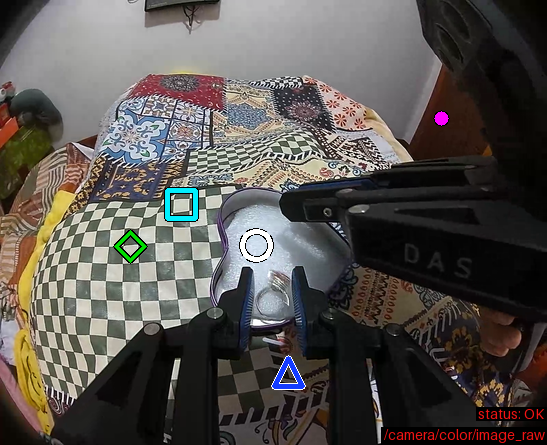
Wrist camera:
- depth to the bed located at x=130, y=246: 14 centimeters
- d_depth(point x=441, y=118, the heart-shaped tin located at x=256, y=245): 112 centimeters
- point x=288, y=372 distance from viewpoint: 12 centimeters
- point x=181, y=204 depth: 17 centimeters
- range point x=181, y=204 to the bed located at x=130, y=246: 6 centimeters
